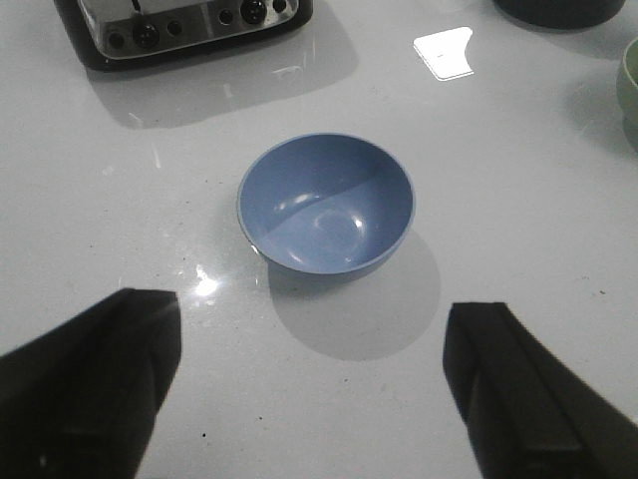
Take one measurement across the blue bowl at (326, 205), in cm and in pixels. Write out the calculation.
Physical size ~ 13.2 cm
Edges: (236, 204), (414, 204)
Size in pixels = 414 - 236 = 178 px
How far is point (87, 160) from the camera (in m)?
0.48
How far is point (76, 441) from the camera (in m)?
0.07
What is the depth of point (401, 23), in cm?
59.1
